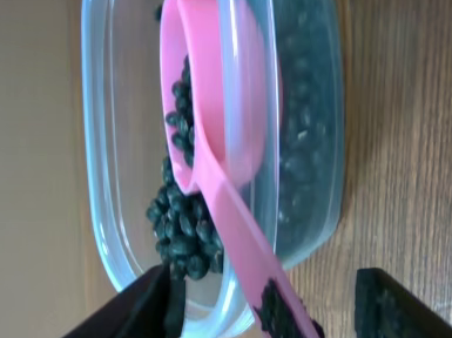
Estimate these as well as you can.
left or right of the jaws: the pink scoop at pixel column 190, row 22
left

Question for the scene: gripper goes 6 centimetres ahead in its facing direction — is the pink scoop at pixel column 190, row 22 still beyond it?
no

